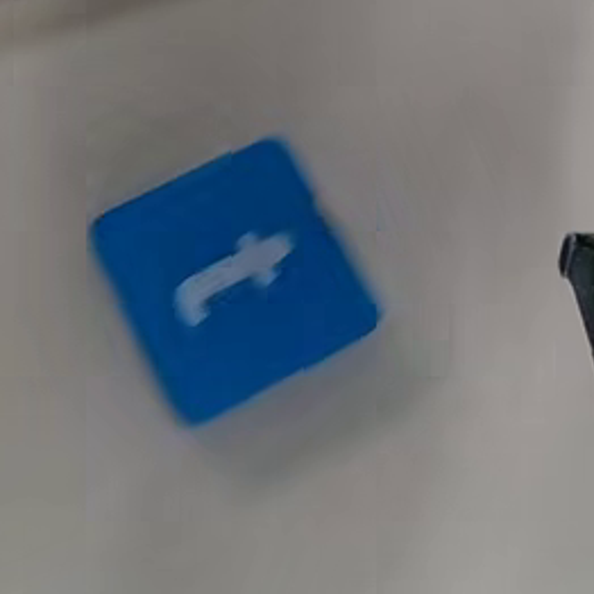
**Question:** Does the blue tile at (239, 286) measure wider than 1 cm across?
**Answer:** Yes.

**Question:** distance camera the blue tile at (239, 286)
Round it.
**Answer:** 12 cm.

